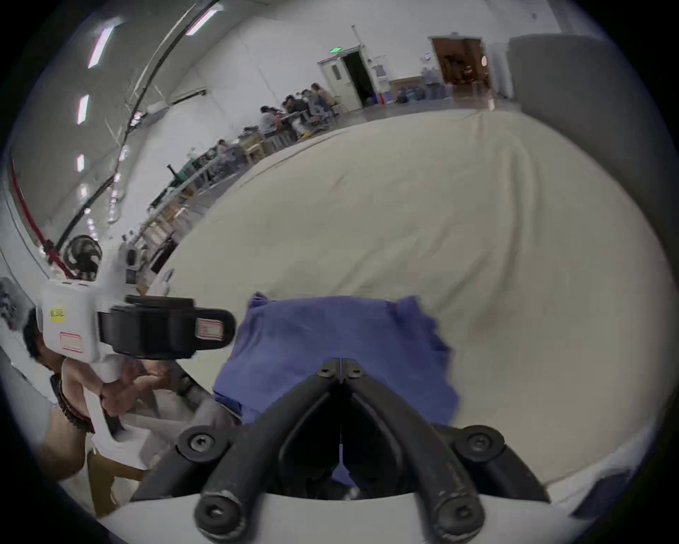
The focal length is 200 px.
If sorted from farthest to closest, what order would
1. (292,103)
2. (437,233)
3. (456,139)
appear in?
(292,103)
(456,139)
(437,233)

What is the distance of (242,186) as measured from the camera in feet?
3.322

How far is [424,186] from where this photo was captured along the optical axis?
1.268 feet

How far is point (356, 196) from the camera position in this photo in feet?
1.480

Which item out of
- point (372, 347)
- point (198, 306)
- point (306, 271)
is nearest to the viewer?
point (372, 347)

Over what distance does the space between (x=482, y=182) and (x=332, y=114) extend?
216.28 inches

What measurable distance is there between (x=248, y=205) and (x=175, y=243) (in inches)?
61.85

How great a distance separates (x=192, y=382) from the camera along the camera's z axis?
2.799 ft

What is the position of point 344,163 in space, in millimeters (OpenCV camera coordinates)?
(19, -369, 622)

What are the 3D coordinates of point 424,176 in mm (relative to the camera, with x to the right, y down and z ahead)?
(199, -224, 410)

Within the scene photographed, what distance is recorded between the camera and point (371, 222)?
37.1 centimetres

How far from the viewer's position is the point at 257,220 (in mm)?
587

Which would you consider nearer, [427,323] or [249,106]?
[427,323]

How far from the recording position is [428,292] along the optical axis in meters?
0.240

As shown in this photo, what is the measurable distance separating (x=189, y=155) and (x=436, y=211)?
1131.3 centimetres

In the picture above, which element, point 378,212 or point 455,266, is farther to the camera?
point 378,212

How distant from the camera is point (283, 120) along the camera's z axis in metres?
3.882

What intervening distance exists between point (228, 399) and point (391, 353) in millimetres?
183

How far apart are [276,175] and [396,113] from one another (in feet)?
13.720

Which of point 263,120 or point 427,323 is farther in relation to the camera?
point 263,120

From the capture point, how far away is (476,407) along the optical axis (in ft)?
0.452

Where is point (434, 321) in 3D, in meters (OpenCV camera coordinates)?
(0.109, 0.056, 0.212)

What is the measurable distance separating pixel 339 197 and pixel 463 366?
438 mm
